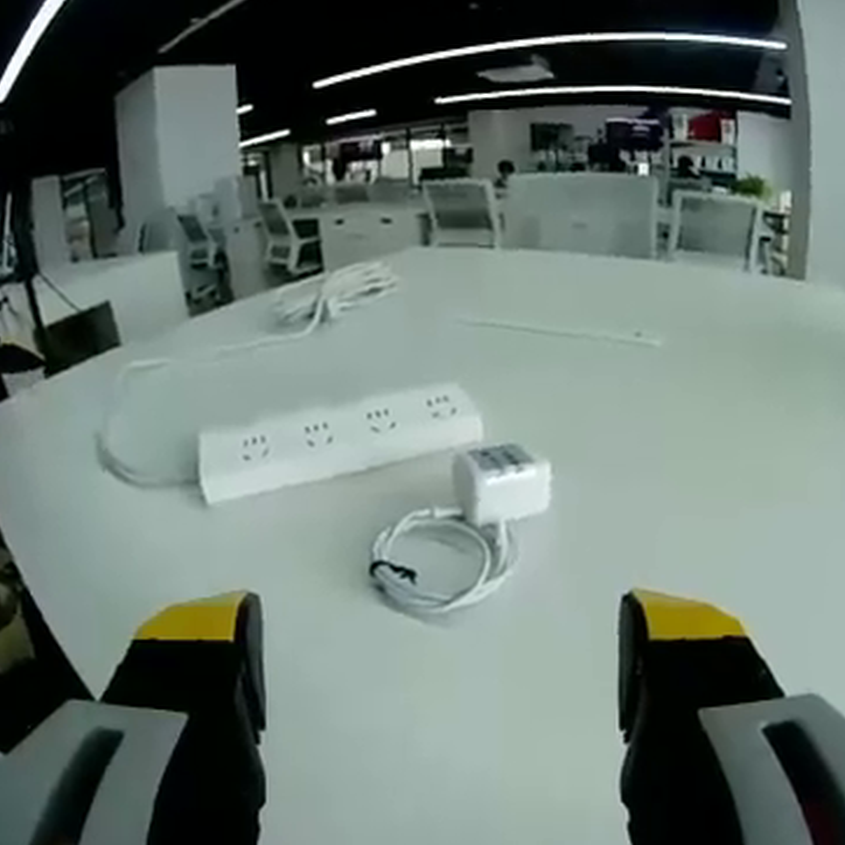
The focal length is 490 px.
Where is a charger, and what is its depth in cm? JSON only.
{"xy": [500, 484], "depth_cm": 25.8}
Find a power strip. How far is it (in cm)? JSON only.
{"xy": [313, 444], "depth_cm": 32.3}
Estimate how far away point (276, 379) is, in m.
0.502
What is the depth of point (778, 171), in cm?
428.6
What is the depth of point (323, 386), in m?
0.479
